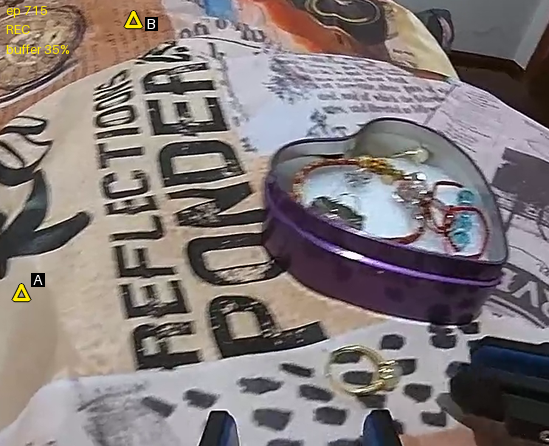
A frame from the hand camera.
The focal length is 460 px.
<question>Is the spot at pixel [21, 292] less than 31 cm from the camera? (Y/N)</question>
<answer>Y</answer>
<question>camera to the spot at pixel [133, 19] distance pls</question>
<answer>42.6 cm</answer>
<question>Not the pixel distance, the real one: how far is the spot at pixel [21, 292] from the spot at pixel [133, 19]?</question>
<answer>36.8 cm</answer>
